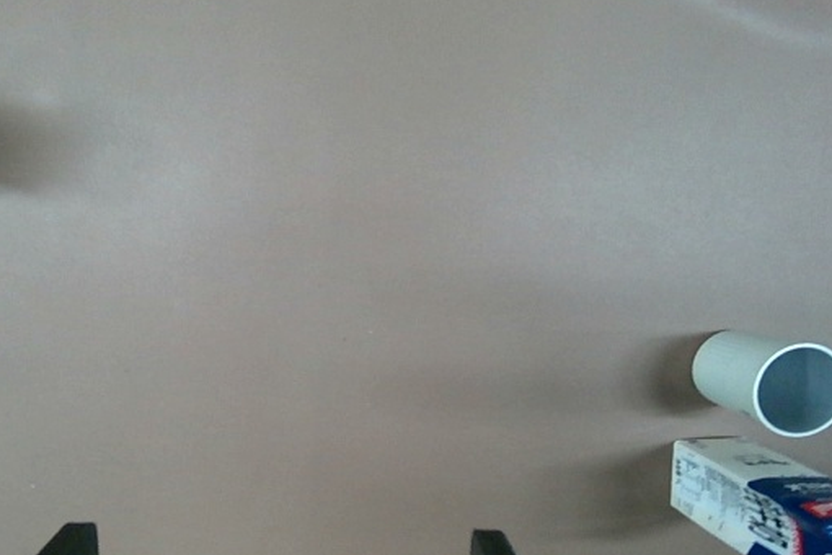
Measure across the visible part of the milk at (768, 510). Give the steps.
Actual size ≈ 9.6 cm
Edge pixels: (741, 554), (799, 464)
Size in pixels = √((799 - 741)² + (554 - 464)²) = 107 px
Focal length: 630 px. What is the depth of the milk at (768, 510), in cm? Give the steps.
Depth = focal length · actual size / size in pixels = 630 · 9.6 / 107 = 56.5 cm
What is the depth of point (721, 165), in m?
0.604
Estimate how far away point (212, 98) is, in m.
0.583
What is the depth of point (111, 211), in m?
0.595
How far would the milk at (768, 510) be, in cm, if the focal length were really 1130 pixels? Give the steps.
Depth = focal length · actual size / size in pixels = 1130 · 9.6 / 107 = 101.4 cm
